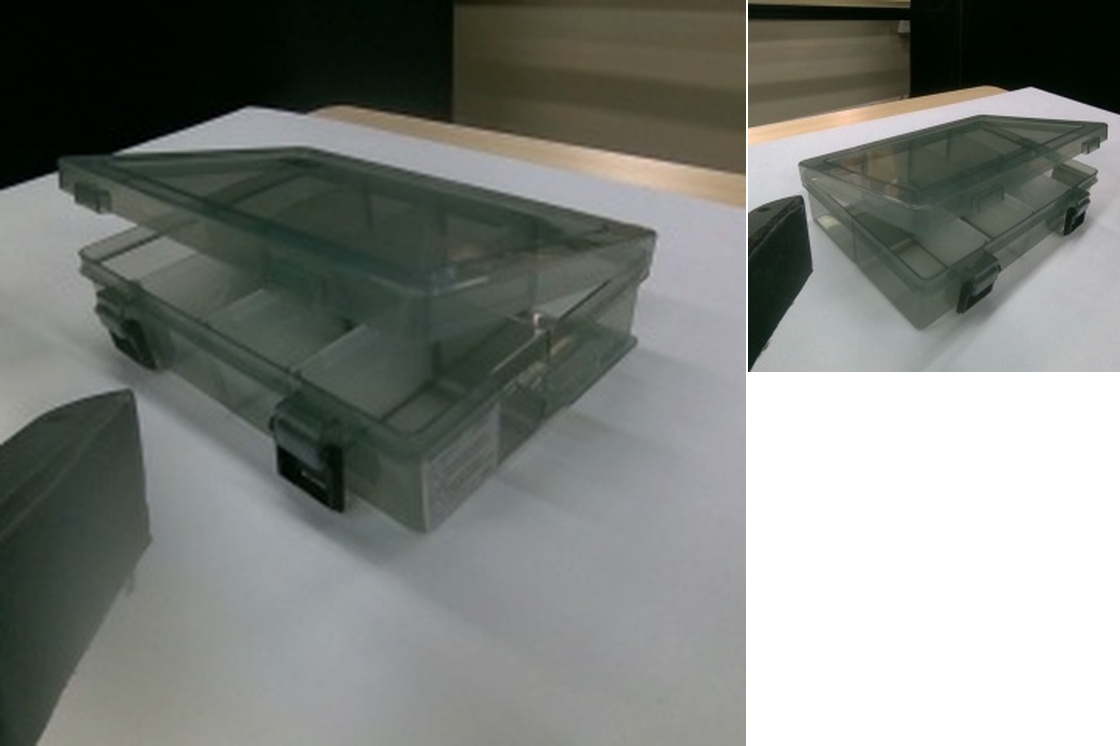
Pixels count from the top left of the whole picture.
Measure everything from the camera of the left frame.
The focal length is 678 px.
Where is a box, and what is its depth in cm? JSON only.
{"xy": [359, 293], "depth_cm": 16.6}
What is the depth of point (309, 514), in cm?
20.8
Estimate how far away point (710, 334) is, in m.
0.266
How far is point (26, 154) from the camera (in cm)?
78.2
